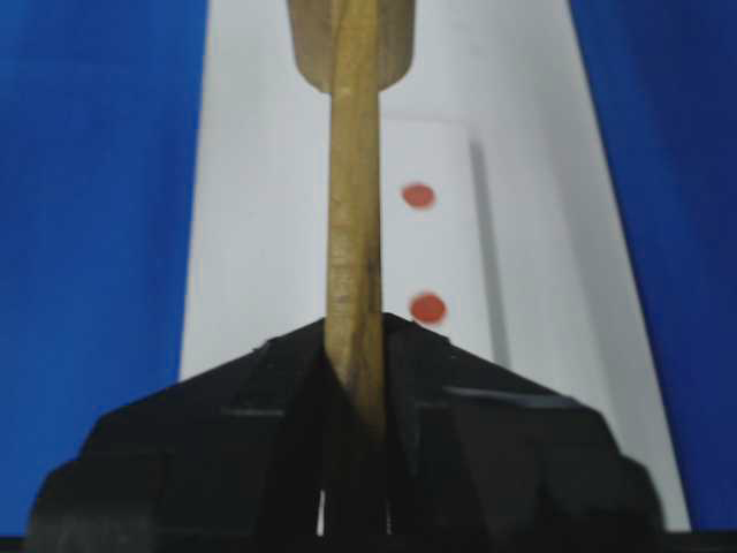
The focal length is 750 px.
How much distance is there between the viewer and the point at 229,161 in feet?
1.304

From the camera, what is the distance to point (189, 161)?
392 millimetres

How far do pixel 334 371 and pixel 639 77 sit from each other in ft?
1.289

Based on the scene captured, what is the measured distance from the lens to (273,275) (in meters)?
0.376

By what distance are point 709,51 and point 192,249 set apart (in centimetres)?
33.8

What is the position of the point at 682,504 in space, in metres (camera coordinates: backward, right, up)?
(-0.342, 0.146, -0.099)

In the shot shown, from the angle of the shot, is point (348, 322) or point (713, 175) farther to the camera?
point (713, 175)

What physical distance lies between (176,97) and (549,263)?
220 mm

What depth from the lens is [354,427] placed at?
0.123 metres

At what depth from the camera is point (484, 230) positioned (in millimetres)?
396

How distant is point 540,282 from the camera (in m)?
0.390

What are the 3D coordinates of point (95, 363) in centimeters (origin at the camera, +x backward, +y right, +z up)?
(-34.8, -12.5, -3.5)

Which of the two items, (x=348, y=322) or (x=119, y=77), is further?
(x=119, y=77)

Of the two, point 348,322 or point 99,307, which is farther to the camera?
point 99,307

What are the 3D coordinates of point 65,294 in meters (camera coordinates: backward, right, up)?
(-0.358, -0.143, -0.003)

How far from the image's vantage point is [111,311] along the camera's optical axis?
359 millimetres

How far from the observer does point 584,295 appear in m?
0.389

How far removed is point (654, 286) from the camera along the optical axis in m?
0.396

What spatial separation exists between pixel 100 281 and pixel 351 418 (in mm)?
271

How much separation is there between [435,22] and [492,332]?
19.7 centimetres

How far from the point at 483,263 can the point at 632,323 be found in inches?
3.57
